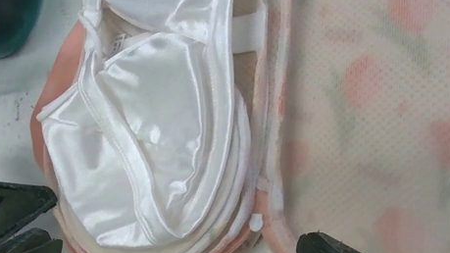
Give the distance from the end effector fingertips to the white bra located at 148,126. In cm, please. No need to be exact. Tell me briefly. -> 13 cm.
